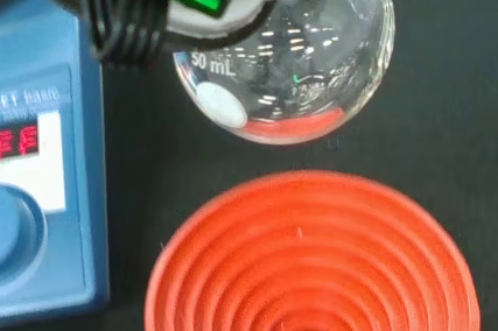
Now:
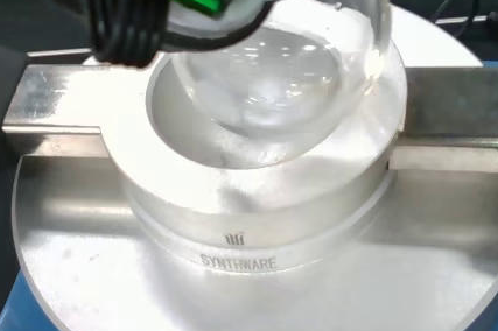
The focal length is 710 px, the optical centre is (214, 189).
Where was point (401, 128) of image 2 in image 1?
out of view
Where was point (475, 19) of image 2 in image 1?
out of view
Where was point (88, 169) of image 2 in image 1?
out of view
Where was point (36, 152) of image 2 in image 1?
out of view
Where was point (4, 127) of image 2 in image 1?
out of view
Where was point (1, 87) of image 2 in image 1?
out of view
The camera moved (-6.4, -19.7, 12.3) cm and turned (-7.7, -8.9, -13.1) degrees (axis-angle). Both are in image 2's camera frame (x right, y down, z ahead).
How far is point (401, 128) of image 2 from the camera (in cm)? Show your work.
In image 1: out of view, so can't triangulate
Depth ≈ 17.5 cm
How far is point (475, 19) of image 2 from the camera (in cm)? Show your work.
In image 1: out of view, so can't triangulate
Depth ≈ 35.0 cm
